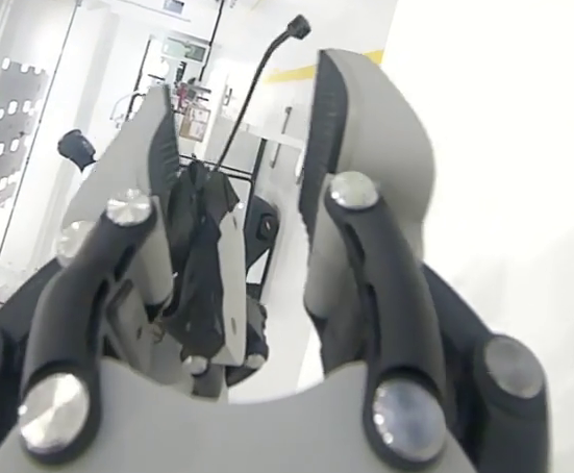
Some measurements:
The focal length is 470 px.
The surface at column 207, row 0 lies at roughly 6.287 m from the camera.
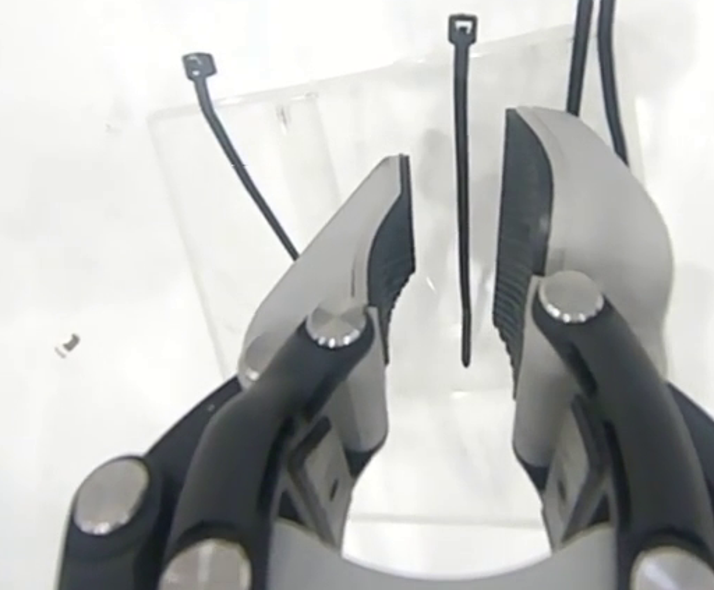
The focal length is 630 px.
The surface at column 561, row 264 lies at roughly 0.096 m from the camera.
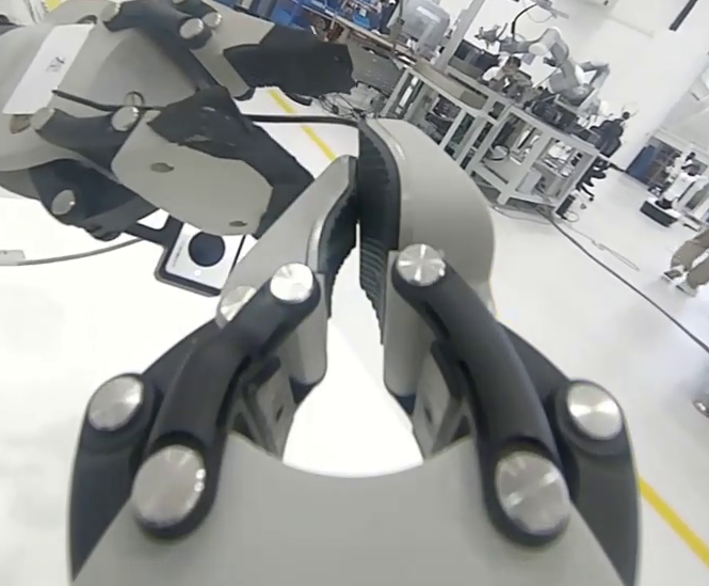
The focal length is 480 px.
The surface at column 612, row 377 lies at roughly 2.656 m from the camera.
